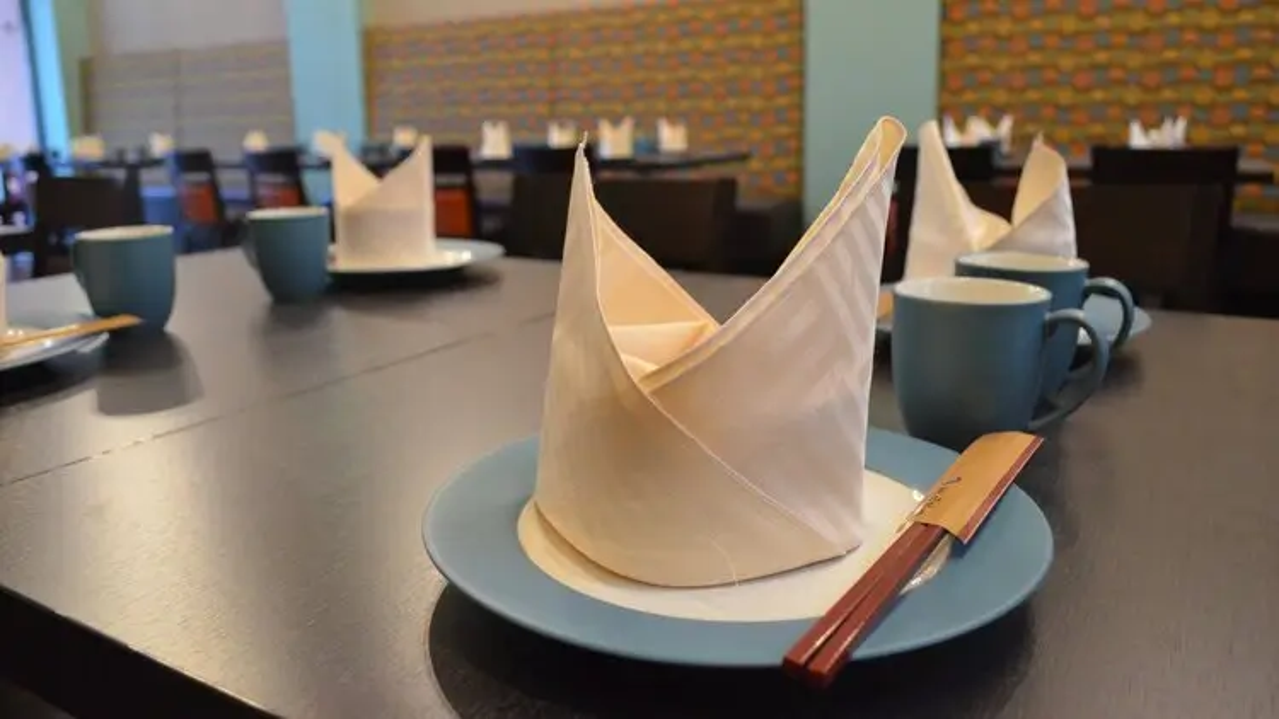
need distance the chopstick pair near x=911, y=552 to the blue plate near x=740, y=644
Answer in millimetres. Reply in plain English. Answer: The chopstick pair near x=911, y=552 and the blue plate near x=740, y=644 sit about 88 millimetres from each other.
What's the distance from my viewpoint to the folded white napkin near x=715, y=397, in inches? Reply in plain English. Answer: The depth of the folded white napkin near x=715, y=397 is 24.6 inches.
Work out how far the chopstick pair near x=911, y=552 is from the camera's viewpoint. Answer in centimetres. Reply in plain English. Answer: Relative to the camera, the chopstick pair near x=911, y=552 sits at a depth of 61.2 centimetres.
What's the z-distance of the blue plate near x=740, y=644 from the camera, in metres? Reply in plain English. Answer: The blue plate near x=740, y=644 is at a depth of 0.571 metres.
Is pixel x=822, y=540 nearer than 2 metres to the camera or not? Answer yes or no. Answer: yes
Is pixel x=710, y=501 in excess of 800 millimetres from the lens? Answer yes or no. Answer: no
